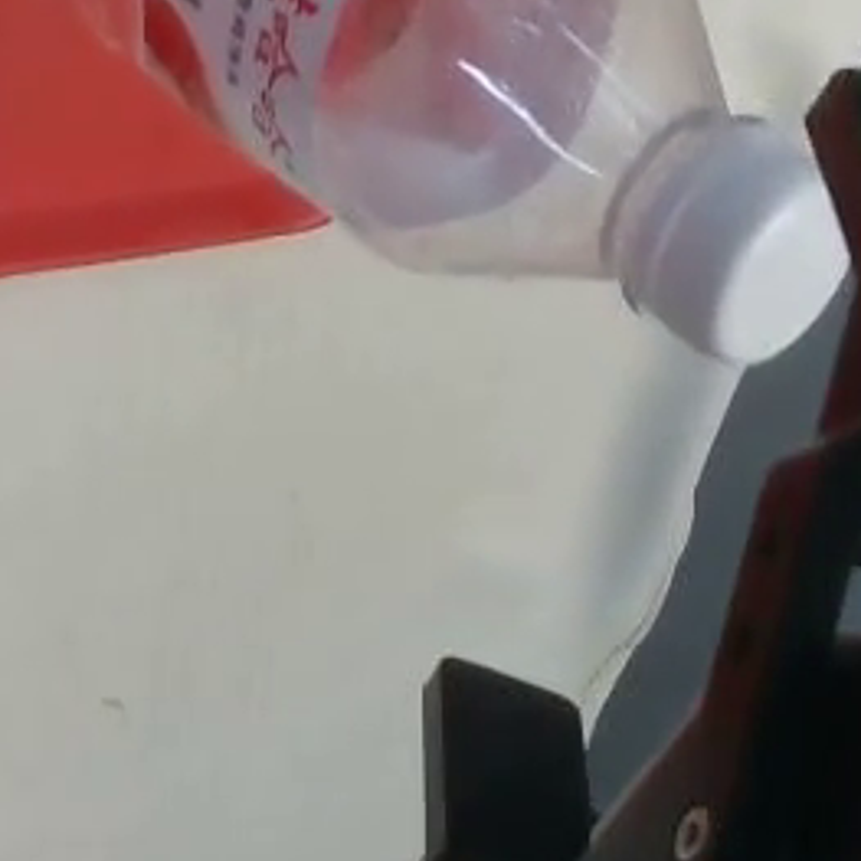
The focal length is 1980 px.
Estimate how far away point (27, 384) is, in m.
0.529
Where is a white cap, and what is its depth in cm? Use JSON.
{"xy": [734, 253], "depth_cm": 28.6}
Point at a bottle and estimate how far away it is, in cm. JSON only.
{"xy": [466, 54], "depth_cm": 29.7}
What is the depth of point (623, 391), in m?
0.719
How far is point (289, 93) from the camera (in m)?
0.314
